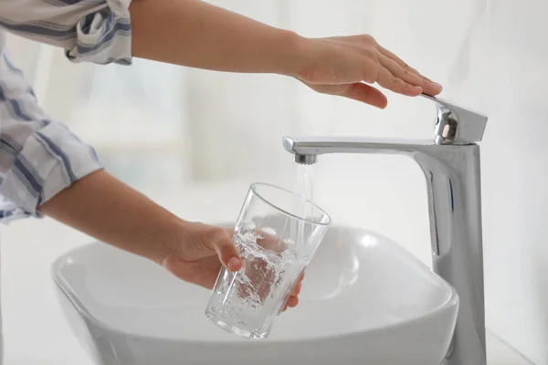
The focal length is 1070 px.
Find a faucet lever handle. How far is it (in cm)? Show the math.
Location: (457, 123)
Edge pixels: (421, 95), (482, 137)
Size in the image = sqrt((482 - 421)^2 + (137 - 95)^2) = 74 px
Real size: about 7.1 cm
Depth = focal length * real size / size in the image = 1070 * 7.1 / 74 = 102.7 cm
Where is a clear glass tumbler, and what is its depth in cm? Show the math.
Location: (266, 260)
Edge pixels: (233, 333), (295, 196)
Size in the image = sqrt((295 - 233)^2 + (333 - 196)^2) = 150 px
Real size: about 14.3 cm
Depth = focal length * real size / size in the image = 1070 * 14.3 / 150 = 102.0 cm
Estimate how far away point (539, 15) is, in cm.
105.4
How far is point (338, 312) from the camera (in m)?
1.181
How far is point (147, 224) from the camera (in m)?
1.145
